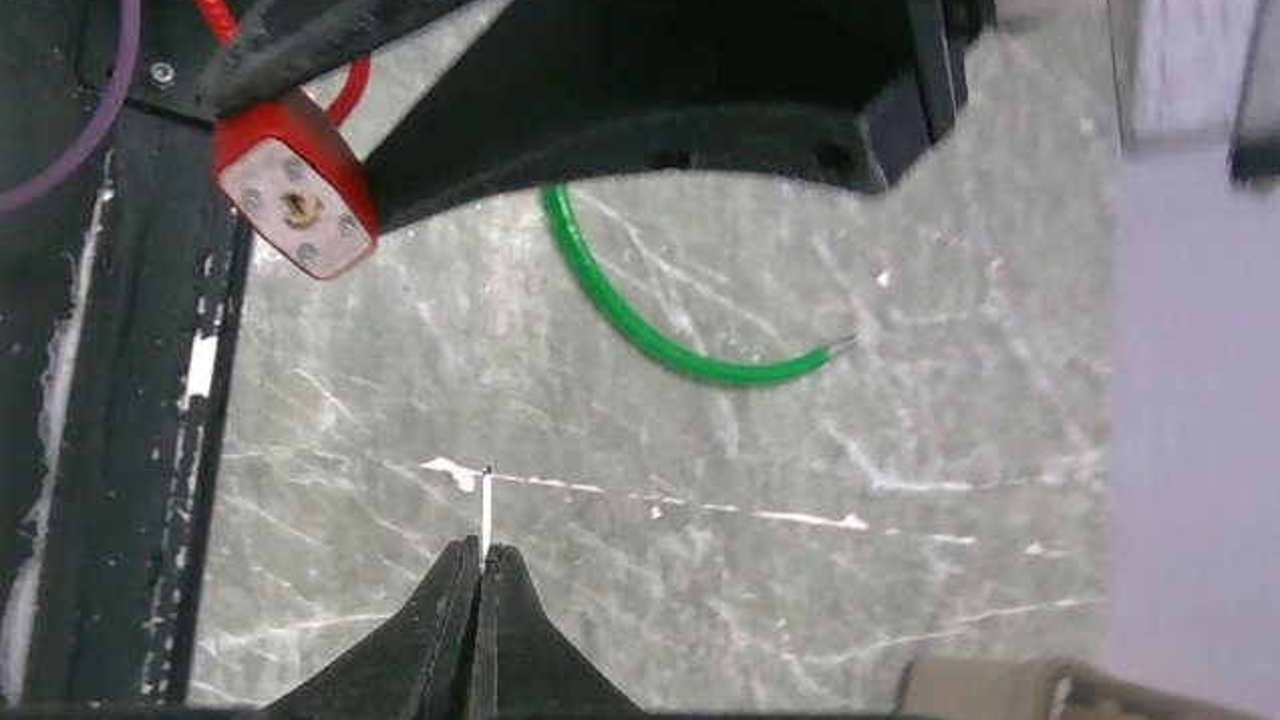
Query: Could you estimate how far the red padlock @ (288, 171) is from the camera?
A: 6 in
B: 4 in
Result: A
